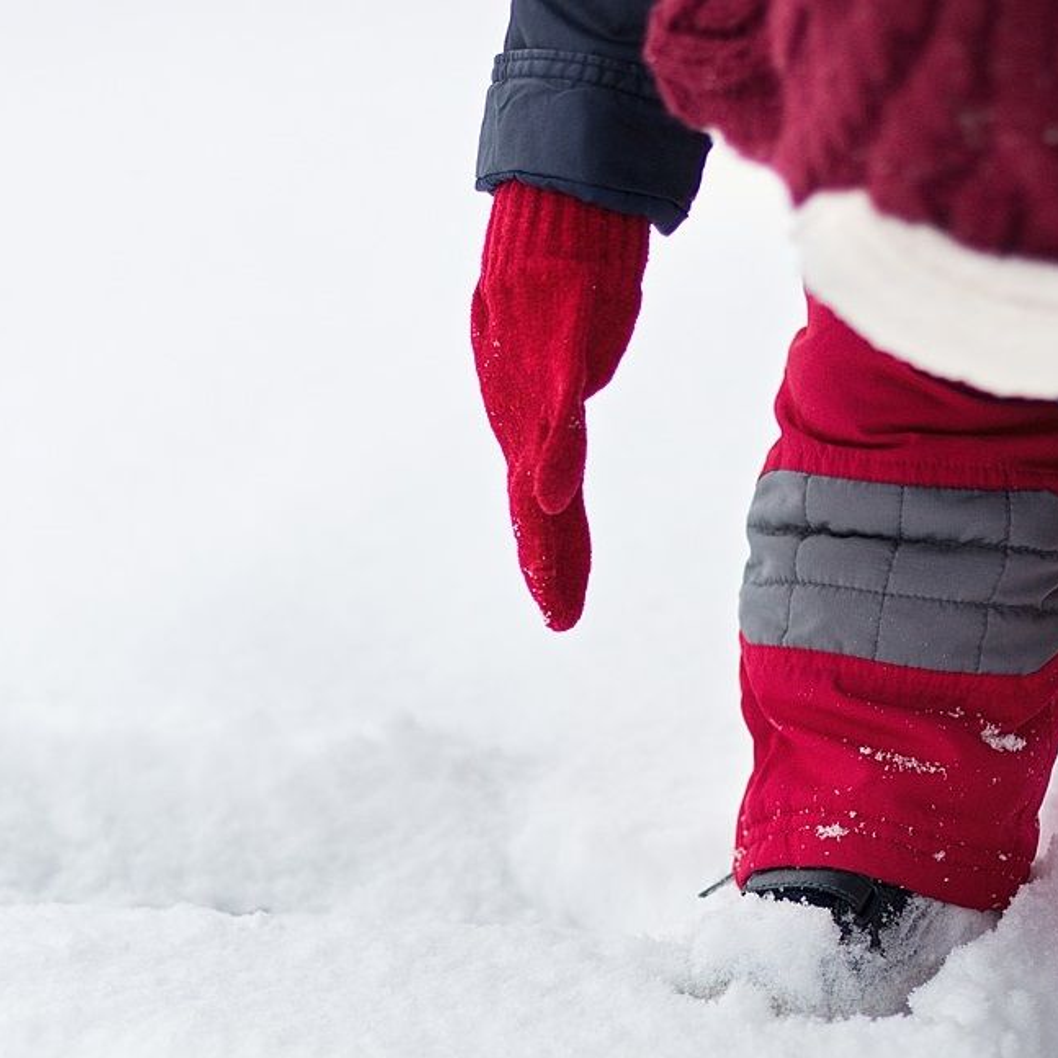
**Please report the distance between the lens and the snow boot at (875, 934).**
848 millimeters

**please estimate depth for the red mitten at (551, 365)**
828 millimeters

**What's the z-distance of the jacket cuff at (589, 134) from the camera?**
803 millimeters

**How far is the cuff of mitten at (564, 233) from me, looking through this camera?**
818 millimeters

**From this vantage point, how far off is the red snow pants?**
889 millimeters

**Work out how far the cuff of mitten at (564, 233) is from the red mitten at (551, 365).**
47 millimeters

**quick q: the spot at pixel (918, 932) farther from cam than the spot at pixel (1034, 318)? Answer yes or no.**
Yes

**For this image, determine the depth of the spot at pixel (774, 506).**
908 millimeters

